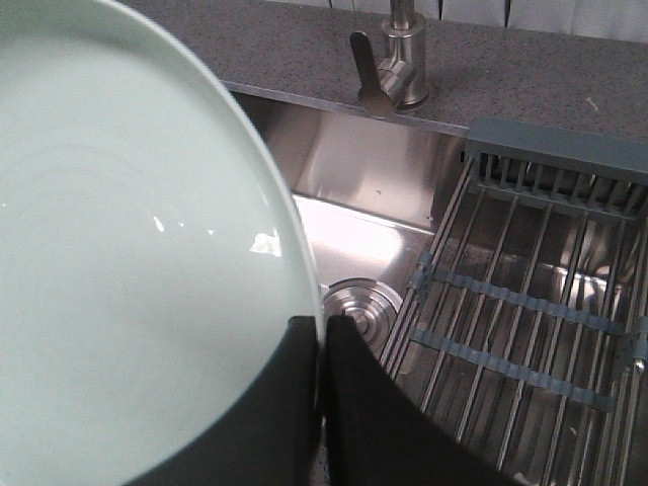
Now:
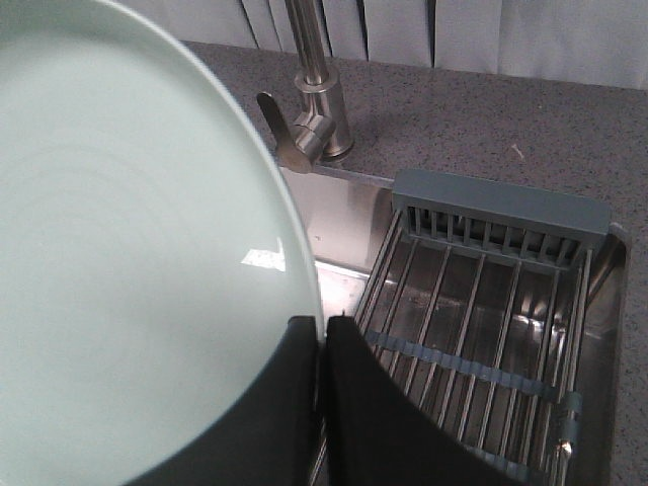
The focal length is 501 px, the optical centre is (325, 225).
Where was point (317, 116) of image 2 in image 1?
[400, 62]
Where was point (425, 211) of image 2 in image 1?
[496, 159]
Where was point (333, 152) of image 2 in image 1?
[409, 100]
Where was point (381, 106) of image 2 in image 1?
[454, 61]
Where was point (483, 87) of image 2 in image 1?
[557, 46]
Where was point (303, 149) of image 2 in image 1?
[387, 91]
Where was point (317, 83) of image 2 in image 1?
[404, 28]
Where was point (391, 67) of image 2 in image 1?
[464, 25]
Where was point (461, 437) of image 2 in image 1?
[527, 363]
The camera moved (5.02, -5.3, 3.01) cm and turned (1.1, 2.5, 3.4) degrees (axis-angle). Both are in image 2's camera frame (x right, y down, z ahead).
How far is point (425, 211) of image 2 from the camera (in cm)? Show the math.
Same point in image 1: (496, 159)
Lens distortion: small
Without the rotation = (496, 159) rotated by (-1.1, -2.5, -3.4) degrees = (468, 160)
Shift in y = 160 − 211 = -51 px
Pixels from centre = 160 − 225 = -65 px
Depth = (focal length × move down − pixels from centre × move ahead) ÷ shift = (501 × (-5.3) − (-65) × 3.01) ÷ (-51) = (-2655.3 − (-195.65)) ÷ (-51) = -2459.65 ÷ (-51) = 48.2 cm
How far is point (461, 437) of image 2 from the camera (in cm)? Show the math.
Same point in image 1: (527, 363)
Lens distortion: small
Without the rotation = (527, 363) rotated by (-1.1, -2.5, -3.4) degrees = (511, 360)
Shift in y = 360 − 437 = -77 px
Pixels from centre = 360 − 225 = 135 px
Depth = (focal length × move down − pixels from centre × move ahead) ÷ shift = (501 × (-5.3) − 135 × 3.01) ÷ (-77) = (-2655.3 − 406.35) ÷ (-77) = -3061.65 ÷ (-77) = 39.8 cm
